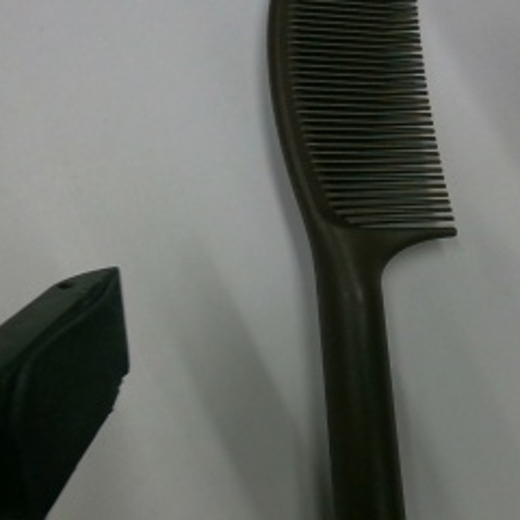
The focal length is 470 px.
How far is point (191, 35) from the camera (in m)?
0.153
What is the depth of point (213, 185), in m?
0.146
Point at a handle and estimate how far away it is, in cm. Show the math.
Pixel: (354, 330)
Edges: (326, 394), (391, 388)
Apparent size = sqrt((391 - 326)^2 + (394 - 388)^2) = 65 px
Actual size ≈ 1.8 cm
Depth = focal length * actual size / apparent size = 470 * 1.8 / 65 = 13.0 cm
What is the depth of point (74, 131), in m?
0.145
